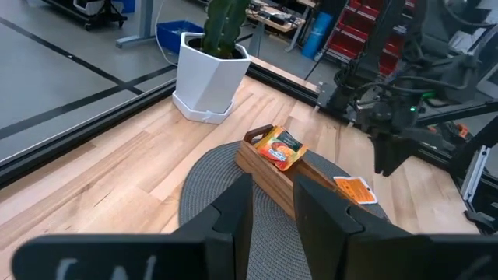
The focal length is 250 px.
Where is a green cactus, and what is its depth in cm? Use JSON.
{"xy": [226, 19], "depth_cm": 42.0}
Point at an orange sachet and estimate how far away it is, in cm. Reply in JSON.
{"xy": [278, 147], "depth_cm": 42.0}
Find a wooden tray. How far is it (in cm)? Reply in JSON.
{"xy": [274, 180], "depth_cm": 39.4}
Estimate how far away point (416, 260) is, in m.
0.038
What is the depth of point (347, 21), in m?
3.954
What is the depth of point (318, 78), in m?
3.534
